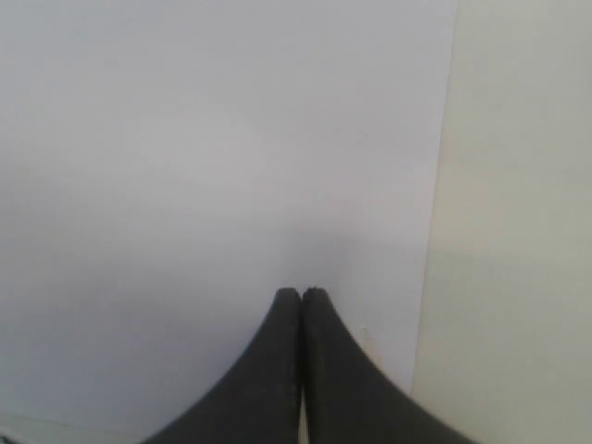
fingers -> the paper at x=185, y=140: lateral, vertical, depth?
left 0.038 metres, up 0.039 metres and forward 0.046 metres
